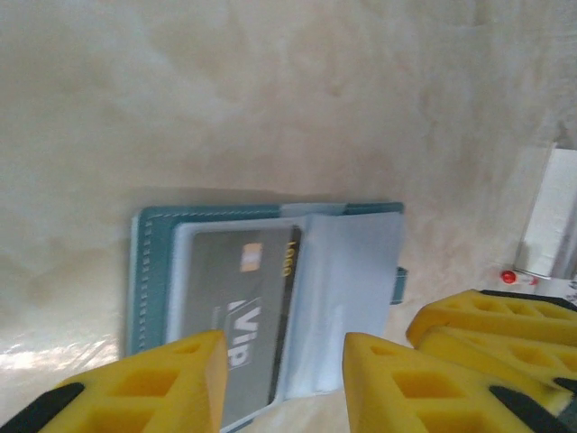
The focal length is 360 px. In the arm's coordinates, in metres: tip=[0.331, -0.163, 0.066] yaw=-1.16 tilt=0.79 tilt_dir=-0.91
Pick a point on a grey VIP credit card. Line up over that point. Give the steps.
Grey VIP credit card: at (241, 280)
Where the gripper would land: (197, 292)
Gap right in the picture ~ 0.018 m
Gap up in the picture ~ 0.000 m
Picture right, in the arm's axes = (cos(yaw), sin(yaw)) = (cos(-1.16), sin(-1.16)) = (0.399, -0.917)
Picture up, in the arm's axes = (-sin(yaw), cos(yaw)) = (0.917, 0.399)
Move = gap right * picture right + gap up * picture up = 0.018 * (0.399, -0.917) + 0.000 * (0.917, 0.399) = (0.007, -0.017) m
Goal = tip + move = (0.331, -0.163) + (0.007, -0.017) = (0.338, -0.180) m
Length of the move = sqrt(0.007**2 + (-0.017)**2) = 0.018 m
Already lined up (within 0.02 m)? 0.018 < 0.02, so yes
